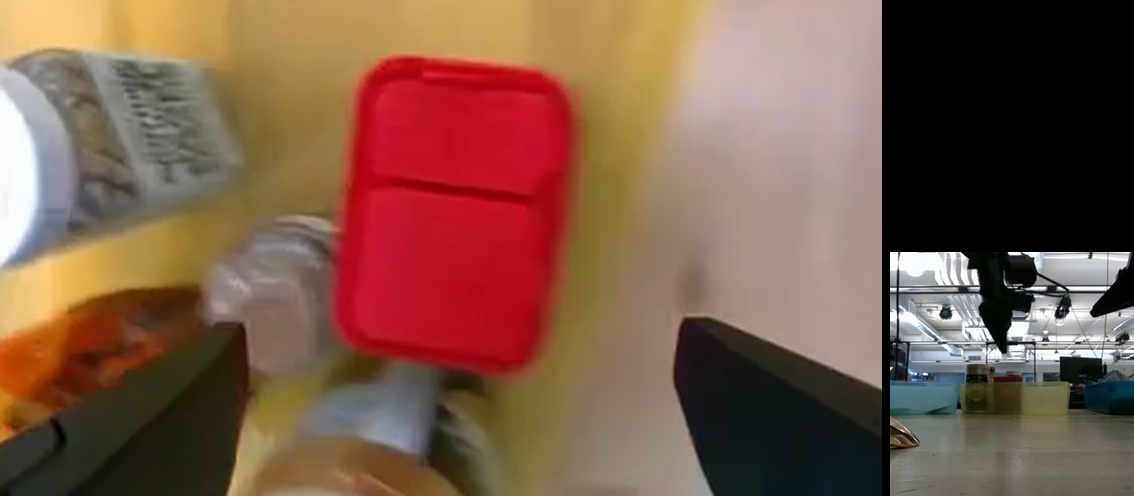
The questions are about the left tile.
Measure the width of the red-lidded container seen at (457, 211) from the image. Report lengths in centimetres. Reply in plain English. roughly 4.6 cm
From this vantage point, how far off is the red-lidded container seen at (457, 211) (centimetres)? Reply in plain English. About 15.7 cm.
Before I go further, how long is the red-lidded container seen at (457, 211) (centimetres)? Reply in plain English. Roughly 6.5 cm at its longest.
